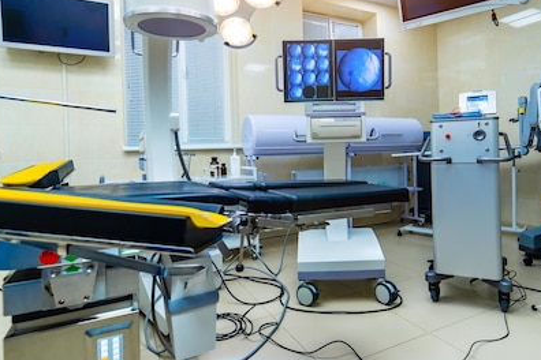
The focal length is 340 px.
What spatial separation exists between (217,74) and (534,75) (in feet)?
12.0

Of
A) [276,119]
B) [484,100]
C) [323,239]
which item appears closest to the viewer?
[484,100]

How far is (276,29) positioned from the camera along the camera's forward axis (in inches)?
147

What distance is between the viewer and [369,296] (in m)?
2.26

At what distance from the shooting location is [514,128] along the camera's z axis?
3779mm

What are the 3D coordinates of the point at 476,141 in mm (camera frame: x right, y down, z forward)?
(1245, -235, 1879)

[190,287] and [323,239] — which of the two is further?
[323,239]

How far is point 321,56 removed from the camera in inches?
95.4

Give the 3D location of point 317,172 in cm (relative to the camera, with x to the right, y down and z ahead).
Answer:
(54, -9, 369)

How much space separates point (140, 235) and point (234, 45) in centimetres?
140

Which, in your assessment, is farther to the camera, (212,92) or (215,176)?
(212,92)

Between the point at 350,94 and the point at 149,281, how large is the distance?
1.76 metres

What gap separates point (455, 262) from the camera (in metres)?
1.99

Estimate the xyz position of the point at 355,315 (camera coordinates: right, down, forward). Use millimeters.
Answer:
(520, 797, 2013)

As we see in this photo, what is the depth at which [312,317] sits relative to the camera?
2.05 m

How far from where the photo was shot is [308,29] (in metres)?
4.31

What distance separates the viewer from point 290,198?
924 mm

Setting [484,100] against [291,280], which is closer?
[484,100]

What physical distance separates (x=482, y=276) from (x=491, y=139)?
0.82 meters

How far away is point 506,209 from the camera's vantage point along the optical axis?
12.6ft

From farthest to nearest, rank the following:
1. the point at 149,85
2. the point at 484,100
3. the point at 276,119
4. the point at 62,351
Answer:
the point at 276,119 > the point at 484,100 > the point at 149,85 > the point at 62,351

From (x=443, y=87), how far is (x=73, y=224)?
16.7ft

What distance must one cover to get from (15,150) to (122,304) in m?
2.61
